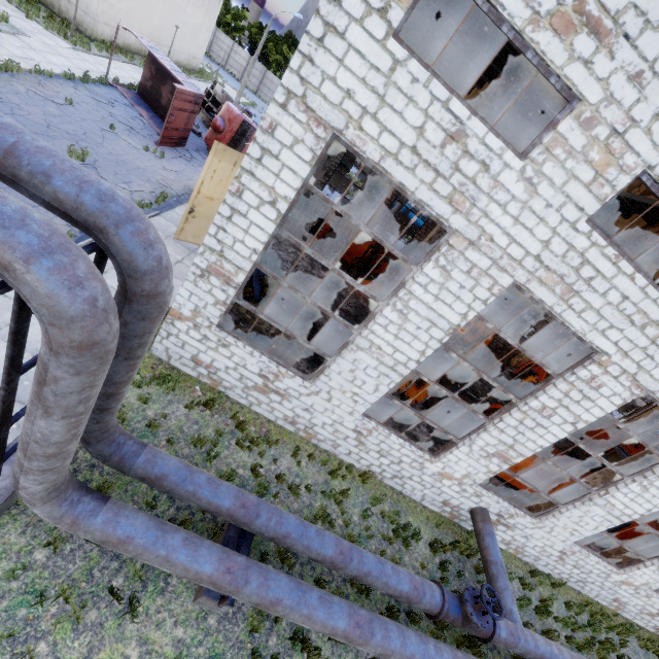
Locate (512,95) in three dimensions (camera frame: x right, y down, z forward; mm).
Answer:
(5850, -7498, 10547)

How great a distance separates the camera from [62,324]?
8.99 ft

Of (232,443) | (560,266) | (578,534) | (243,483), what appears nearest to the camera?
(560,266)

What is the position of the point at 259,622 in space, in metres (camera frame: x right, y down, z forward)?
(-1.31, 5.50, 6.19)

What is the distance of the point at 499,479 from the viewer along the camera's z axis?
554 inches

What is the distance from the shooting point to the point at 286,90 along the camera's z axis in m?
5.39

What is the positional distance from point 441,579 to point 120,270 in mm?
10940

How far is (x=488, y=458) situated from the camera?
9438mm

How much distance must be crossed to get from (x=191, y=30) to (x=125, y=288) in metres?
40.9

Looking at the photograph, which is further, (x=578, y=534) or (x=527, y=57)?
(x=578, y=534)

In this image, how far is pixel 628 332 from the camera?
22.8 ft

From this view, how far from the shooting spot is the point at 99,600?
5172 millimetres

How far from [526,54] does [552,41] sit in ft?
1.05

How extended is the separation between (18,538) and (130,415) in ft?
8.62

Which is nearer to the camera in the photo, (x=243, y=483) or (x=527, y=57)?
(x=527, y=57)

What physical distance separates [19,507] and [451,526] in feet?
37.3

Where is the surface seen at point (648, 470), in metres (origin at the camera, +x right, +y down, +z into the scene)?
(8.86, 3.91, 9.16)

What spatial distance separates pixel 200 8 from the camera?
101 feet

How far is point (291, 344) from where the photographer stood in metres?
12.0

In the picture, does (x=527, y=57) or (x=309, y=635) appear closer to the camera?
(x=527, y=57)

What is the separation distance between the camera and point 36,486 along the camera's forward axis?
167 inches

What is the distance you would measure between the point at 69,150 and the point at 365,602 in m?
17.4

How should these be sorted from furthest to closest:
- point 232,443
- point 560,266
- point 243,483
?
point 232,443 → point 243,483 → point 560,266
